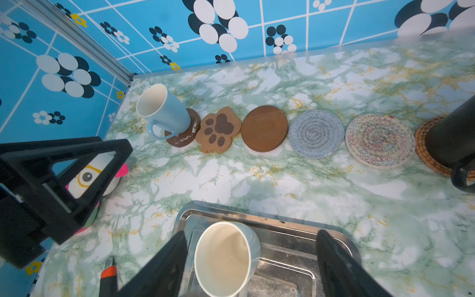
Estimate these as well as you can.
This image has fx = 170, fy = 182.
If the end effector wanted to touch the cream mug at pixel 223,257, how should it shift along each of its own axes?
Left 4.0 cm, then down 19.1 cm, then forward 10.7 cm.
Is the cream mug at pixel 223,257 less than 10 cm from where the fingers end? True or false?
False.
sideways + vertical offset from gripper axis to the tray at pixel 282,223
Right 6.5 cm, then down 16.8 cm.
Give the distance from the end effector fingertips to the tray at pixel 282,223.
~23.5 cm.
